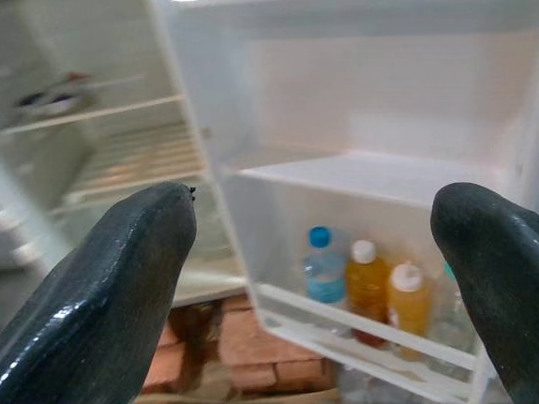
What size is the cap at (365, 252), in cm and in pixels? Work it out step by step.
Physical span ≈ 3.2 cm
Edge pixels: (351, 252), (375, 252)
Span in the image = 375 - 351 = 24 px
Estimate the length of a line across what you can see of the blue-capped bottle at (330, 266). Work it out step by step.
Physical span ≈ 6.1 cm
Edge pixels: (304, 265), (345, 267)
Span in the image = √((345 - 304)² + (267 - 265)²) = 41 px
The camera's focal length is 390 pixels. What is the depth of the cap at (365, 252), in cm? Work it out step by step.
Depth = focal length · physical span / span in the image = 390 · 3.2 / 24 = 52.0 cm
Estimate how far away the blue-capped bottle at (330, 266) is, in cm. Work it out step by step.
Depth = focal length · physical span / span in the image = 390 · 6.1 / 41 = 58.0 cm
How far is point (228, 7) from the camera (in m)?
0.35
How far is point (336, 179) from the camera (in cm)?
43.6
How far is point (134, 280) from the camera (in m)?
0.07
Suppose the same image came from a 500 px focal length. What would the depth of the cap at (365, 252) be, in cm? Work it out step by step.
Depth = focal length · physical span / span in the image = 500 · 3.2 / 24 = 66.7 cm
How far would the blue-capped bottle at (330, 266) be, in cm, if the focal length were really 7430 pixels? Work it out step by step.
Depth = focal length · physical span / span in the image = 7430 · 6.1 / 41 = 1105.4 cm
